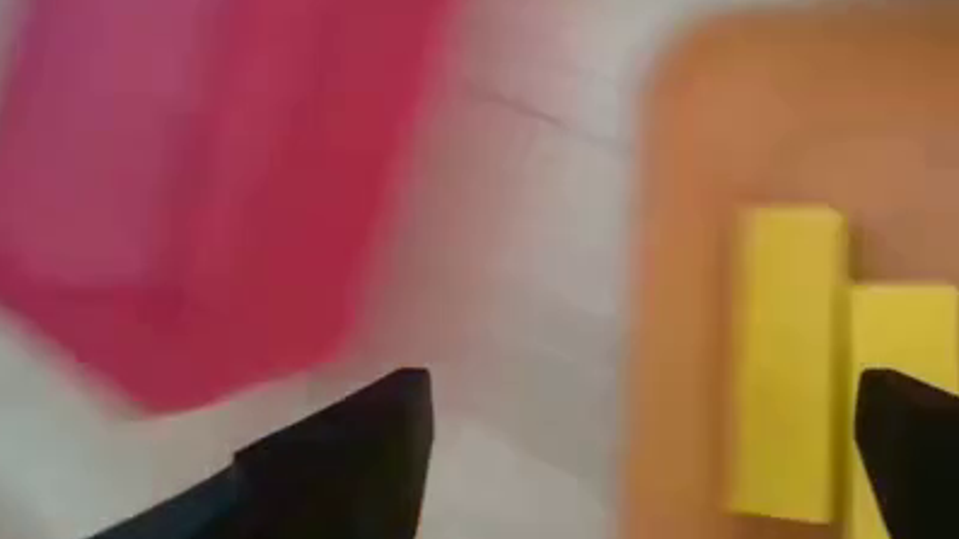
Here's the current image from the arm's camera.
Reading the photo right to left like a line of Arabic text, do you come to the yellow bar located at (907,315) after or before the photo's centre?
Before
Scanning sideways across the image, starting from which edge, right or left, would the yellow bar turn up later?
Left
